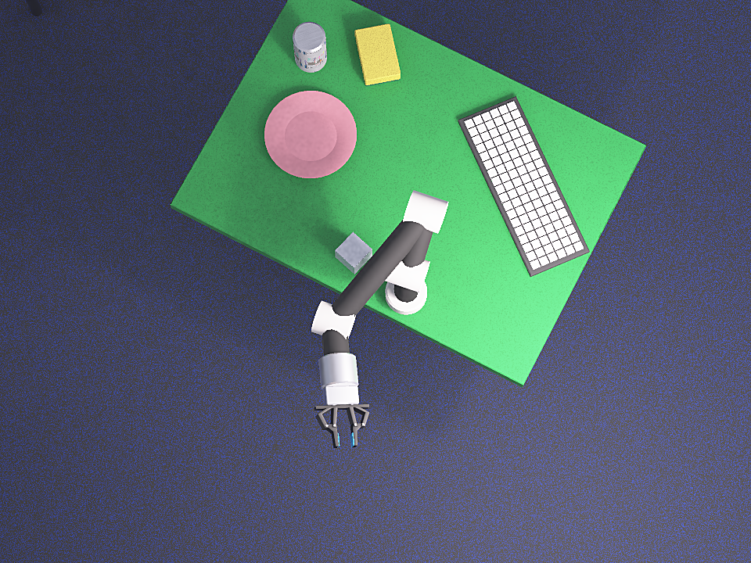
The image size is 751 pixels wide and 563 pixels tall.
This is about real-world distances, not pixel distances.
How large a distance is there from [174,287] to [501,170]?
1.044m

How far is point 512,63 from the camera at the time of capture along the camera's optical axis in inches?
182.70

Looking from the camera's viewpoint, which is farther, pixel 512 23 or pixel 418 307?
pixel 512 23

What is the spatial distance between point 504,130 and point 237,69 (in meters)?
1.037

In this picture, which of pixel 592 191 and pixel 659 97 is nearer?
pixel 592 191

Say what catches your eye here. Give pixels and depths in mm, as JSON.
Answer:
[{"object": "block", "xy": [353, 252], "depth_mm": 3719}, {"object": "plate", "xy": [310, 134], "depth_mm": 3830}]

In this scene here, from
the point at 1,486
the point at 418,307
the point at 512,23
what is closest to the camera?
the point at 418,307

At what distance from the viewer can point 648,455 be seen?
4401mm

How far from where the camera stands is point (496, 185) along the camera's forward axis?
12.447ft

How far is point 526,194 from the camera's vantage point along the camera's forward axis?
12.422 ft

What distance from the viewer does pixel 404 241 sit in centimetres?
350.6

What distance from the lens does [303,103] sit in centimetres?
384.0

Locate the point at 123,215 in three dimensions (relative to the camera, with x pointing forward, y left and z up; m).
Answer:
(4.544, 0.608, 0.160)

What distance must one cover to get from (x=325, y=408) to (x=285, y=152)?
1.959ft

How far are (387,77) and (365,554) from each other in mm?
1166

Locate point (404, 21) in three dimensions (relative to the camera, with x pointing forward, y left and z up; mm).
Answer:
(4668, -73, 646)

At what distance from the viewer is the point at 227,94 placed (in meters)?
4.620

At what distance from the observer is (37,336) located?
14.664ft
